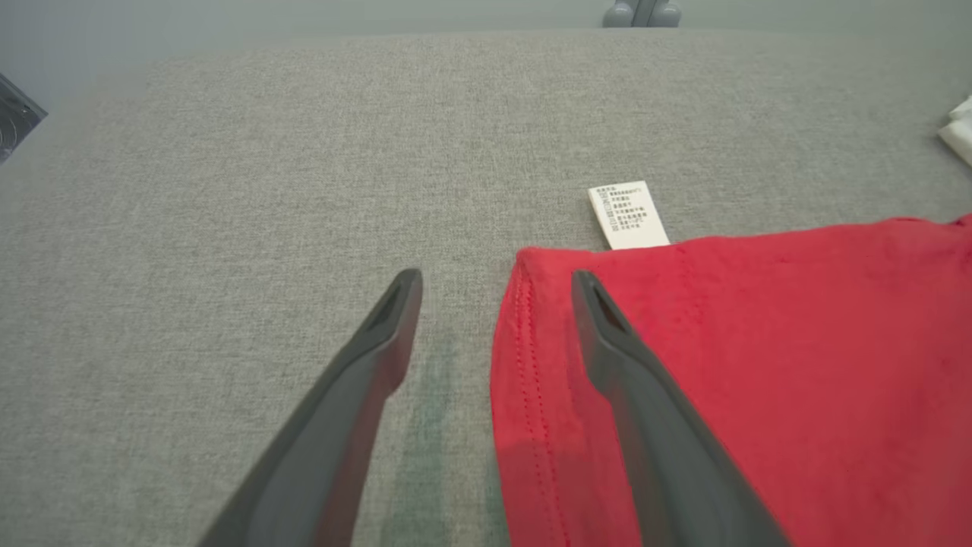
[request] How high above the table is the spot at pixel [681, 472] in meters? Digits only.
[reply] 0.067
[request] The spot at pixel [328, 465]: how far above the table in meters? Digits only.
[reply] 0.067
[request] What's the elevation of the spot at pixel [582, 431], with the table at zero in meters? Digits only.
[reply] 0.000
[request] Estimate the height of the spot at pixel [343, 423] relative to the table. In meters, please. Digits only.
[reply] 0.065
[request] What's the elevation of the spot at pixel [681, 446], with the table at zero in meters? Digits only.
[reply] 0.066
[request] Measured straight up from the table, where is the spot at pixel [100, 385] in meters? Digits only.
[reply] 0.000
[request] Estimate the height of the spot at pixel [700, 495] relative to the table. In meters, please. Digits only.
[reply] 0.069
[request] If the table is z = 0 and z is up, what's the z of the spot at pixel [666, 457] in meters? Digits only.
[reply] 0.065
